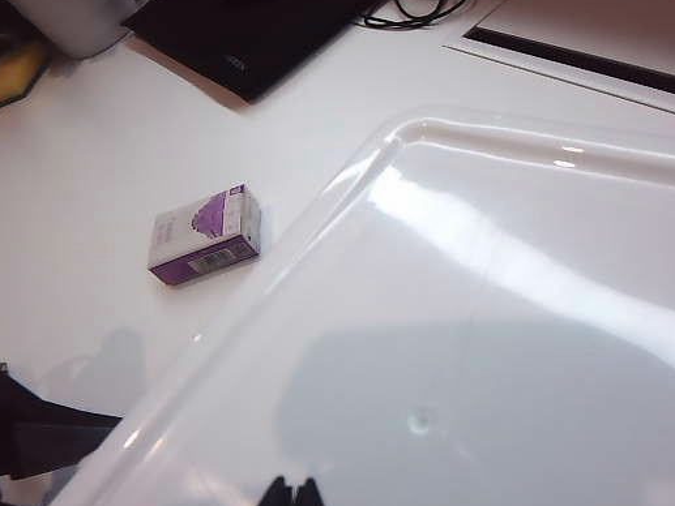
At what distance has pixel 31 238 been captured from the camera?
556 millimetres

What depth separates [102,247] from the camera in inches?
19.69

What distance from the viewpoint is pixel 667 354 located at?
26.2cm

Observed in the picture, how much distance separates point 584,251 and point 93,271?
0.368 m

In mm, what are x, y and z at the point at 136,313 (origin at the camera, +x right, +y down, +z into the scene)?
(-144, 44, 428)

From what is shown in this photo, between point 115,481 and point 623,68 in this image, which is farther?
point 623,68

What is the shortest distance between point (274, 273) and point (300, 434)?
0.405 feet

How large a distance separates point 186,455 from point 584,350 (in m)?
0.214

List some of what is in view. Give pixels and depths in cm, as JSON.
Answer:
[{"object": "white-and-purple box", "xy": [204, 235], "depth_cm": 40.7}]

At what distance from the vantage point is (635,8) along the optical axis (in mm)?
424

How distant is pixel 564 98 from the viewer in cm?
39.4

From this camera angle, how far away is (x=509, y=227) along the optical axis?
1.125ft

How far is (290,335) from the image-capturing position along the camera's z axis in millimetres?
356

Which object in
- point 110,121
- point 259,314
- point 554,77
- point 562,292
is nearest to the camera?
point 562,292

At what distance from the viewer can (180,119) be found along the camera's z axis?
589mm

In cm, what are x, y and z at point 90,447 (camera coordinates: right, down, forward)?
(-13.2, 10.5, 32.1)

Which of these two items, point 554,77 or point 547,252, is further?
point 554,77

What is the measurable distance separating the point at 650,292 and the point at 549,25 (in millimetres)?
254
